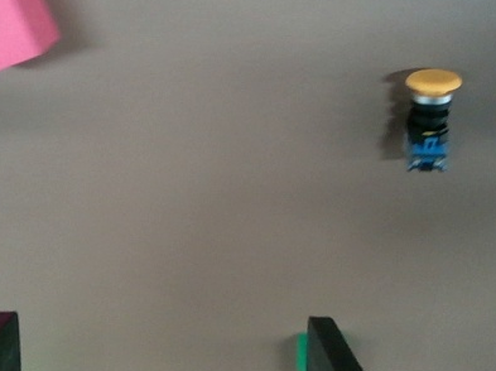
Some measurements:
A gripper heading camera-left to come level with the button at column 432, row 119 halts here. Which error is this, stopped short or overshot?
Options: overshot | stopped short

overshot

Of the gripper's left or right sides in the wrist camera view, which one has the button at column 432, row 119?
Options: left | right

right

